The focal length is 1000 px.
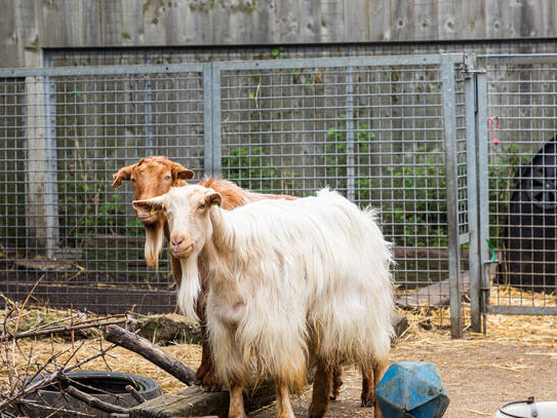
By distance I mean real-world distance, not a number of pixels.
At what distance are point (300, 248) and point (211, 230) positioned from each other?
0.53 meters

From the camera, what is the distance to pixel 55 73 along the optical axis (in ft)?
27.8

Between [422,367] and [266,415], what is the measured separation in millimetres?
1007

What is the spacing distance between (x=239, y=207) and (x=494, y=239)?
4699 mm

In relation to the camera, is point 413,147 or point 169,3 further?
point 169,3

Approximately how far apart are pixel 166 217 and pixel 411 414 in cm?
162

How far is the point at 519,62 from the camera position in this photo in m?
7.93

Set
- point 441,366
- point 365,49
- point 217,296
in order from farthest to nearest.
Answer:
1. point 365,49
2. point 441,366
3. point 217,296

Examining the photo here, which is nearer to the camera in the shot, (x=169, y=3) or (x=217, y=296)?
(x=217, y=296)

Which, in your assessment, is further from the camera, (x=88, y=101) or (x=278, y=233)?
(x=88, y=101)

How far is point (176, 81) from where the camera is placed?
32.9 feet

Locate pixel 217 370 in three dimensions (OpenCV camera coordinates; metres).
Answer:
(-0.31, 0.83, 5.18)

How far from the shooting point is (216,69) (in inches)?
325

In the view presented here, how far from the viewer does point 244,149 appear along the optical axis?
10209 mm

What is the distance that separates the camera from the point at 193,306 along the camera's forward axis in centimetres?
499

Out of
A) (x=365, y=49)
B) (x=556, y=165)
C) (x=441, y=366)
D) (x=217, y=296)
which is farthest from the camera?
(x=365, y=49)

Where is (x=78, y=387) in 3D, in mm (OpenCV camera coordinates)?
(-1147, 1024, 5715)

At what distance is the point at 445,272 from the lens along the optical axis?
30.3 feet

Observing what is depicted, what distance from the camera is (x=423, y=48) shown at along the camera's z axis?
10.4m

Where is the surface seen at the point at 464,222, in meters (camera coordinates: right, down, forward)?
(1.57, 0.11, 8.58)

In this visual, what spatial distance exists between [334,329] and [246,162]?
189 inches

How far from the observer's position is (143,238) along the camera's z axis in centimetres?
884

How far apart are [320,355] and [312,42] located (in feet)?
18.7
